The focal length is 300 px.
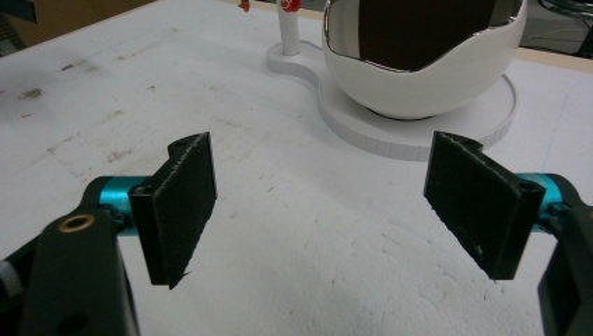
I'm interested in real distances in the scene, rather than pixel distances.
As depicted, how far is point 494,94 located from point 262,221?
0.22 metres

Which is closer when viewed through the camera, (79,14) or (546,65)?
(546,65)

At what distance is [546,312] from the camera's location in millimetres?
68

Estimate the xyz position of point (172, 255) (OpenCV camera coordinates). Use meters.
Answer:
(-0.032, 0.023, 0.080)

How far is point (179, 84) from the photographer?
34.9cm

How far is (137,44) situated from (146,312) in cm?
42.2

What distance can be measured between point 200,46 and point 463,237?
42.2cm

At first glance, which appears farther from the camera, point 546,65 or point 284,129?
point 546,65

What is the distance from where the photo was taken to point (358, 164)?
228 millimetres

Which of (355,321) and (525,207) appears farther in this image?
(355,321)

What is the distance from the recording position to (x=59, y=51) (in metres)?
0.47

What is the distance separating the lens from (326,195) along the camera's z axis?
0.690 ft

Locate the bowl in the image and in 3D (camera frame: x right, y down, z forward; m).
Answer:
(421, 58), at (0.102, -0.089, 0.244)

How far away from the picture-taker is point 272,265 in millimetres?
177

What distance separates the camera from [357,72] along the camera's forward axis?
0.20m

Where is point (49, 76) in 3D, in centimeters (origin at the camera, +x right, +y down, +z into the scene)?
(-33.0, -12.4, 40.4)

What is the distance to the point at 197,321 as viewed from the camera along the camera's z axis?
16.0cm

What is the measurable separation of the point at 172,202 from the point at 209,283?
111mm
